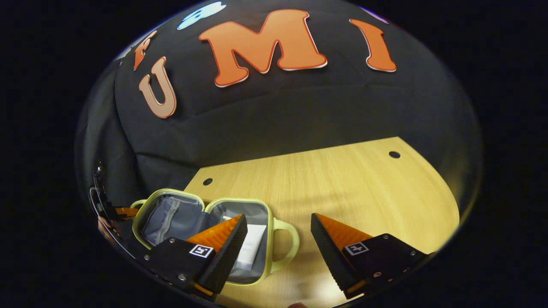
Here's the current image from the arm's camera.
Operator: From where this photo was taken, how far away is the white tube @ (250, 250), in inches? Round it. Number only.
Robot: 12
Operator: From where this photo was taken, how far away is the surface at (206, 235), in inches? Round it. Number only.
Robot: 4
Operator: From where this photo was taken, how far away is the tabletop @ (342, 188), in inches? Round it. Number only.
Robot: 18
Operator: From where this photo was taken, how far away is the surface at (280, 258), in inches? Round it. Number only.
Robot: 11
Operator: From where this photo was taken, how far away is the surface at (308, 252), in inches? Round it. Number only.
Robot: 11
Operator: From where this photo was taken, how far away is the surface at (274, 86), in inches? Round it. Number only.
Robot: 16
